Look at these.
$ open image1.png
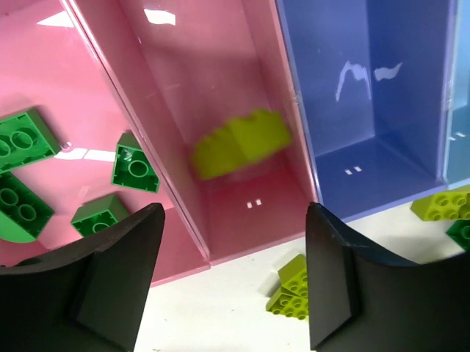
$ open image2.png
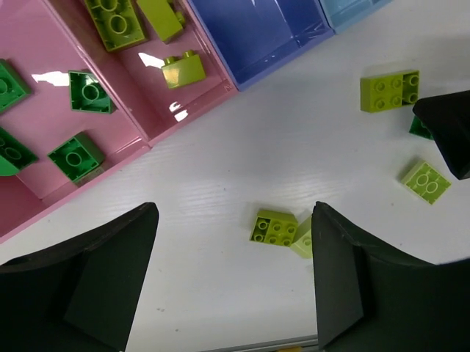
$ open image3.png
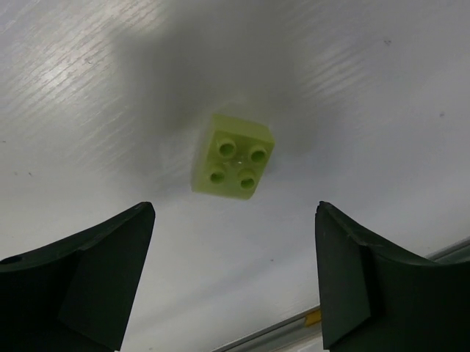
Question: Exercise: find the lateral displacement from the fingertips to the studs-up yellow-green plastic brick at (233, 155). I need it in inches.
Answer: right by 0.2

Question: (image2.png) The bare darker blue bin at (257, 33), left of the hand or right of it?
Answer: right

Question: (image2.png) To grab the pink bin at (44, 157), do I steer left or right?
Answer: left

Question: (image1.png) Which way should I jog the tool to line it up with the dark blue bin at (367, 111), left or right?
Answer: right

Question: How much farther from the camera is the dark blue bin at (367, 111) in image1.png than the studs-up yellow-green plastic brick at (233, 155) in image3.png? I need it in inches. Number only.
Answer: 2.8

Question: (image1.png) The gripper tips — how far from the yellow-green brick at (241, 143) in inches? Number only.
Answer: 1.7

